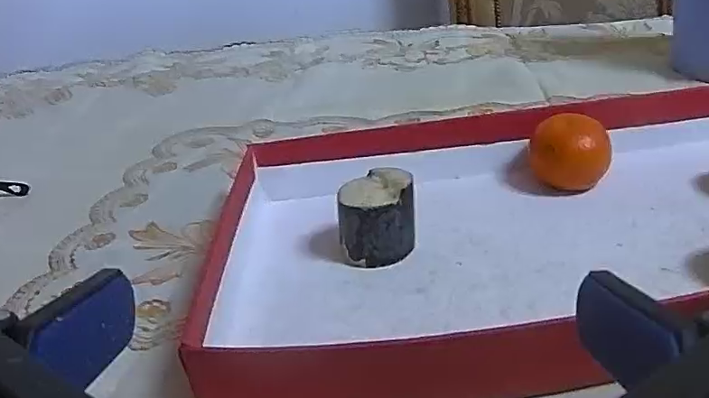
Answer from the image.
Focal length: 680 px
Tell me the move, in the camera's own directions (left/right, up/down, forward/back), that brings the tangerine located at (x=568, y=153) to where the red-rimmed white tray located at (x=528, y=255) is. Answer: 3.1 cm to the left / 4.2 cm down / 4.4 cm back
Would a 10 cm gap between the fingers be too small for the tangerine? Answer: No
